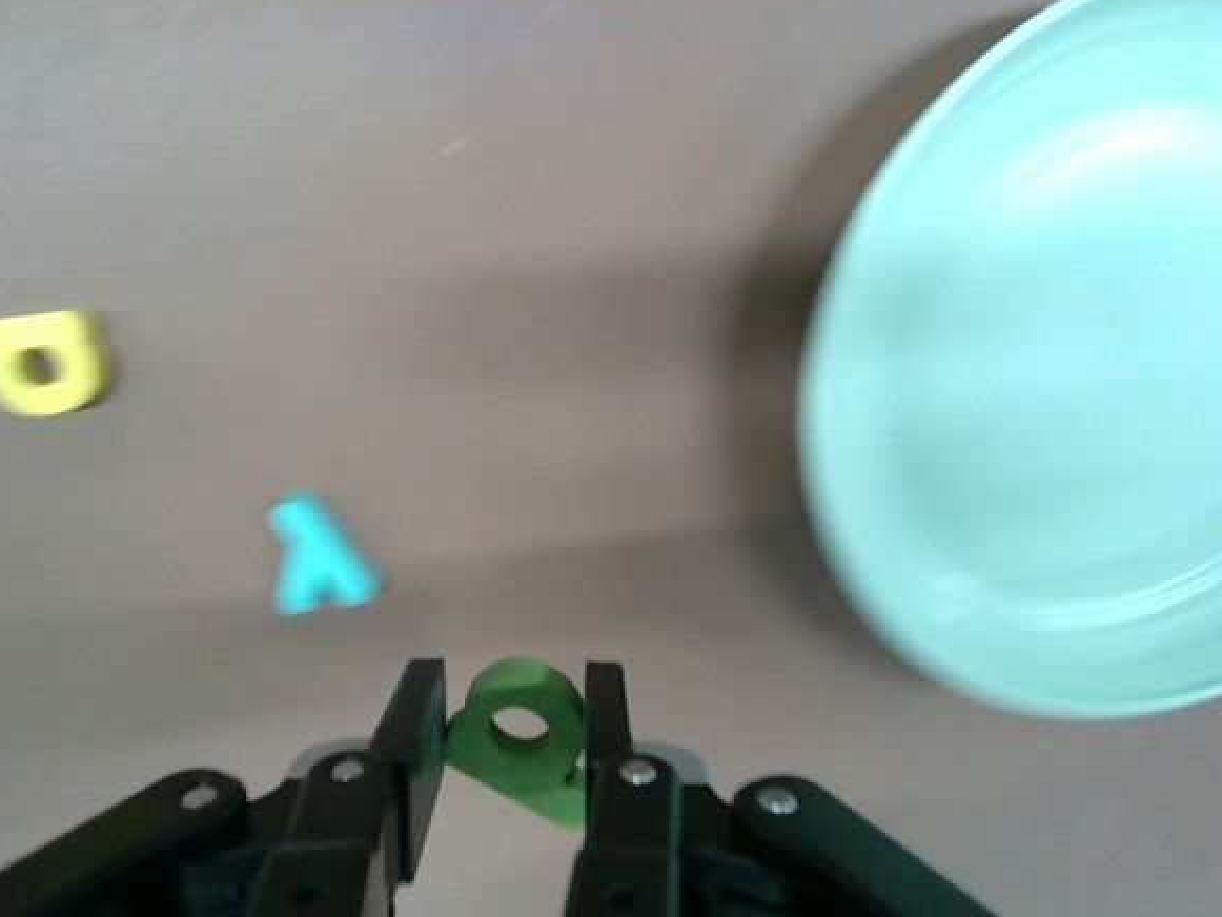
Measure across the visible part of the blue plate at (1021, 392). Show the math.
Real size ≈ 17.9 cm
Edges: (1020, 28), (1020, 709)
Apparent size = 709 - 28 = 681 px
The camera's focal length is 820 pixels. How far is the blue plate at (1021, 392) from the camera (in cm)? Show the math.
Distance from the camera = focal length * real size / apparent size = 820 * 17.9 / 681 = 21.6 cm
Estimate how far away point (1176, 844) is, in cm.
28.0
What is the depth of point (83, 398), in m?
0.201
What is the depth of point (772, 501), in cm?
23.2
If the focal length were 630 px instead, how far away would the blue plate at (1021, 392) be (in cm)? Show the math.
Distance from the camera = focal length * real size / apparent size = 630 * 17.9 / 681 = 16.6 cm
